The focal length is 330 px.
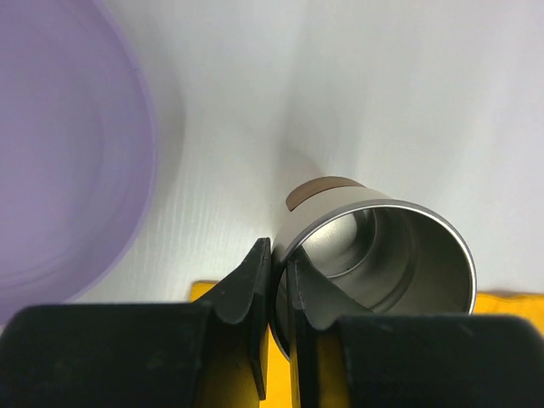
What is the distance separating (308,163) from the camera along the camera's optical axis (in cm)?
21.6

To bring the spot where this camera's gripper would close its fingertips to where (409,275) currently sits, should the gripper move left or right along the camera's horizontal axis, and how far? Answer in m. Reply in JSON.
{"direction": "right", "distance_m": 0.062}

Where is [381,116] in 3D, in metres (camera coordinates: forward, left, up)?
(0.219, -0.069, 0.059)

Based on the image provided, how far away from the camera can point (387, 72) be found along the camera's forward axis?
0.695 ft

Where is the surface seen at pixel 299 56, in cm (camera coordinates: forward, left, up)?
(19.5, -1.4, 8.7)

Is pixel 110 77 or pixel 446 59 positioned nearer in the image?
pixel 110 77

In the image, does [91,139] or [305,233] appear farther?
[91,139]

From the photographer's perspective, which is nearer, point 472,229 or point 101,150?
point 101,150

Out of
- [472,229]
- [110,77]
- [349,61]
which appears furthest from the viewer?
[472,229]

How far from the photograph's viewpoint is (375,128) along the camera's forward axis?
0.22m

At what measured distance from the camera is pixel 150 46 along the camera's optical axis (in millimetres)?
174

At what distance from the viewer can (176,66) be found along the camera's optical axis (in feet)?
0.59

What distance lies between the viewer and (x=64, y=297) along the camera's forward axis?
0.589 ft

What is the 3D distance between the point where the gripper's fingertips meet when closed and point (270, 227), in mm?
72

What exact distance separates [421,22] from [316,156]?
107mm

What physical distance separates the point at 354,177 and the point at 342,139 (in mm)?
27

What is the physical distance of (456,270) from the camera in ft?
0.43

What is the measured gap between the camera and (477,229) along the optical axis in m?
0.27

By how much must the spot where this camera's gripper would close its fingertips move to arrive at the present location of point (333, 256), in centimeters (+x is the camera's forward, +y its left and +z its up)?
(4.1, -3.2, -1.0)

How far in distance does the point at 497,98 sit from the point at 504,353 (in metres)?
0.27

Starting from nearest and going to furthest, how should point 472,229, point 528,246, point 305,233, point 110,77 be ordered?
1. point 305,233
2. point 110,77
3. point 472,229
4. point 528,246

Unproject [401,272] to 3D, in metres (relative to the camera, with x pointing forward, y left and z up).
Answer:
(0.162, -0.061, -0.033)

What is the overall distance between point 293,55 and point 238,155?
6.7 centimetres

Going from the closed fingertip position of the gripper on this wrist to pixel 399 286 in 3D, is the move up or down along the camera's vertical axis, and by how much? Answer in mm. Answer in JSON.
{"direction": "down", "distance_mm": 20}

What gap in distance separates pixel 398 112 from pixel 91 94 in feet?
0.61

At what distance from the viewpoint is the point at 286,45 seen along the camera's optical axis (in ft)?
0.63
